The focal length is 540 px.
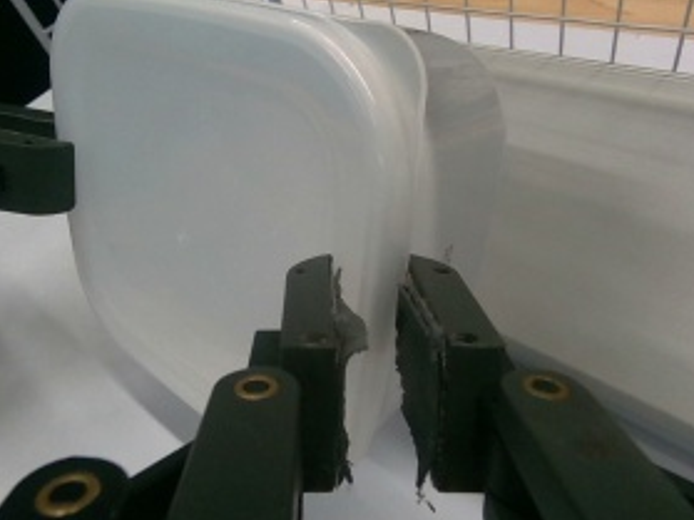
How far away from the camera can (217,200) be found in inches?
5.30

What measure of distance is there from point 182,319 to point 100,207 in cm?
4.6

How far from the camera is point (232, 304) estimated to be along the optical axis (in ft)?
0.489

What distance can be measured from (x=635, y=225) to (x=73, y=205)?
193mm

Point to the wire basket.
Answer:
[670,23]

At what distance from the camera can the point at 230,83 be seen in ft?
0.362

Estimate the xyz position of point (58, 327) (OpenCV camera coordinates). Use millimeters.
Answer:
(-142, 33, 258)

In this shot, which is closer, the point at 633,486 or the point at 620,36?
the point at 633,486

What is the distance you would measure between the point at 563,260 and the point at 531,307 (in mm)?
23

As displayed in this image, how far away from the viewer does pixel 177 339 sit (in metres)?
0.175

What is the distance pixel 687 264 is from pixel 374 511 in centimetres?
12.9

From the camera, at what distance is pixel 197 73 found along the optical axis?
11.8cm

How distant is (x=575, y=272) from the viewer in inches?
7.42

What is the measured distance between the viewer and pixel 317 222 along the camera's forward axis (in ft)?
0.347

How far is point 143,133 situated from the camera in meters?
0.147

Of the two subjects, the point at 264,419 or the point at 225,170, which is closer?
the point at 264,419

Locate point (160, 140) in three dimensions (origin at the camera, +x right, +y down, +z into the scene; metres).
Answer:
(-0.050, -0.032, 0.143)
